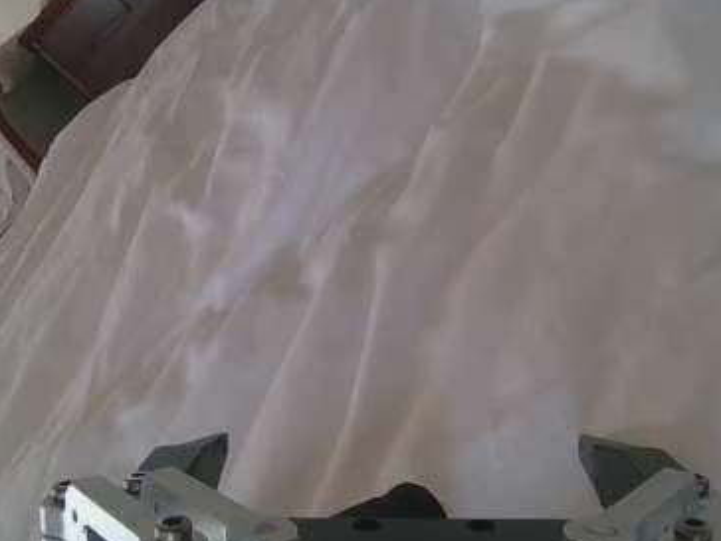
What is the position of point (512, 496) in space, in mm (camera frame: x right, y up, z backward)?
(44, -66, -225)

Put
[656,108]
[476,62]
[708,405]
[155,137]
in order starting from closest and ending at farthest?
[708,405] → [656,108] → [476,62] → [155,137]

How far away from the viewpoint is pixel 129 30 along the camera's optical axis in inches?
115.75

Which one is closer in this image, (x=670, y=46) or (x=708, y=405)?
(x=708, y=405)

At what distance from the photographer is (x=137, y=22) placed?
2924 mm

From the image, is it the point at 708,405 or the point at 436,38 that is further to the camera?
the point at 436,38

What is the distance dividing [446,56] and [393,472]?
29.3cm

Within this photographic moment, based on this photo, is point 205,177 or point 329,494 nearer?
point 329,494

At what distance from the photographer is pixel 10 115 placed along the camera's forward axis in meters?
2.86

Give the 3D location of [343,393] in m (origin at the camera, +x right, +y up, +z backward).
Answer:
(-0.007, -0.049, -0.309)

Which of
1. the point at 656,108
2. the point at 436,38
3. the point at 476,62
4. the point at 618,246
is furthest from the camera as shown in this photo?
the point at 436,38

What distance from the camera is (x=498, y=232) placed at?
307 mm

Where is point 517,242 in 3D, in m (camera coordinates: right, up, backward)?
(0.060, 0.010, -0.294)

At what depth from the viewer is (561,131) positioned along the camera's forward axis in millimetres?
321

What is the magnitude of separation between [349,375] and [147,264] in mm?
318

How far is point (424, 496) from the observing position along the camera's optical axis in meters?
0.23

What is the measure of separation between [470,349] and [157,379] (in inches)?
9.00

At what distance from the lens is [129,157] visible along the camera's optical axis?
86.4cm

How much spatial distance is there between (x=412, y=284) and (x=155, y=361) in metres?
0.21

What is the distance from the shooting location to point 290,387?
33.9cm

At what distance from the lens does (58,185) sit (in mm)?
1224

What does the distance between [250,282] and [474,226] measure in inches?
6.79
